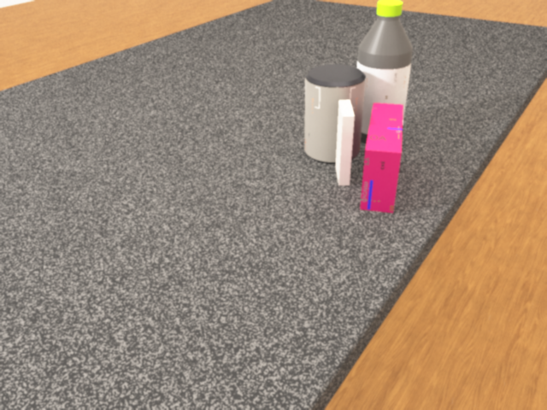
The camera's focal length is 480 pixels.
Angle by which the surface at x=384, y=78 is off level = 90°
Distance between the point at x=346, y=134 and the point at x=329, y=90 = 0.063 m
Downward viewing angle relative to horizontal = 35°
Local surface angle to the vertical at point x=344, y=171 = 0°
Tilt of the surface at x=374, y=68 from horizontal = 90°
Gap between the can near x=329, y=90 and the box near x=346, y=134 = 0.004 m
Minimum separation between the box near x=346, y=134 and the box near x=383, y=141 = 0.017 m
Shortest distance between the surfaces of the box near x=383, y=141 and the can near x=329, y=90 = 0.012 m
